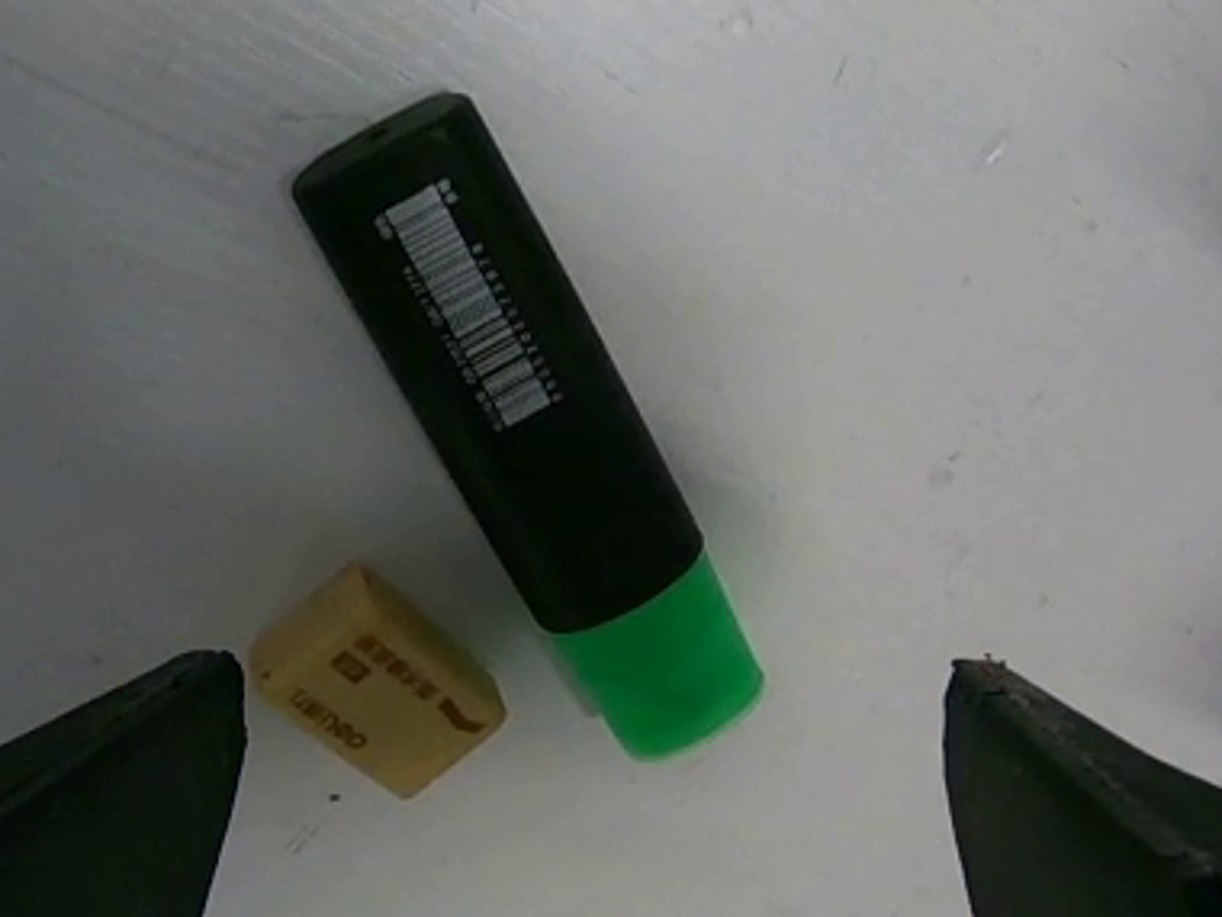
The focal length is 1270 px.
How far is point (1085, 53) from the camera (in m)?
0.178
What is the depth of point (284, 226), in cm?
15.6
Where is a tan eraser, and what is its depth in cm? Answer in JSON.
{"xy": [358, 667], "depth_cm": 17.9}
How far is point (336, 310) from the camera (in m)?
0.164
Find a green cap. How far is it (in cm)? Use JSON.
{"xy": [673, 674], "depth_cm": 19.3}
